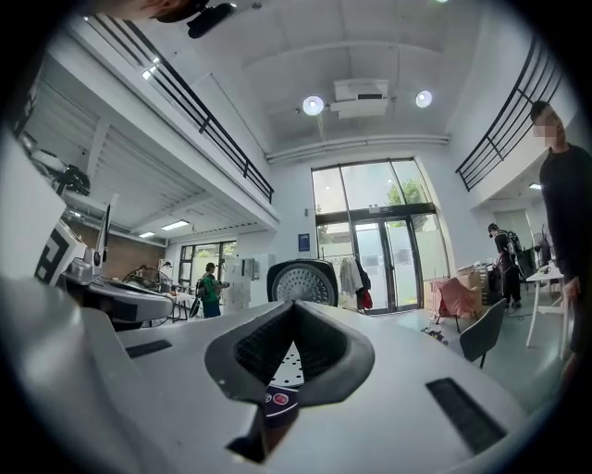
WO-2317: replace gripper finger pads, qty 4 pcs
Need the farther of the point at (345, 185) and the point at (268, 223) from the camera. Answer in JSON. -> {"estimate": "point at (345, 185)"}
I'd like the distance from the camera to the point at (253, 255). (in m) Answer in JSON. -> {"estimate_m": 3.74}
How far away does the point at (302, 282) sit from the point where this was shot? (in m) Answer in JSON. -> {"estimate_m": 0.46}
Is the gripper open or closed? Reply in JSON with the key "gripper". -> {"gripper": "open"}
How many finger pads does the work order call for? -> The work order calls for 4 pcs.
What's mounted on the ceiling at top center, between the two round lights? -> a white air conditioning unit
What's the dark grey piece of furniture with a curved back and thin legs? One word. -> Chair
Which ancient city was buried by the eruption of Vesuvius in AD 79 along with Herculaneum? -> Pompeii was buried along with Herculaneum.
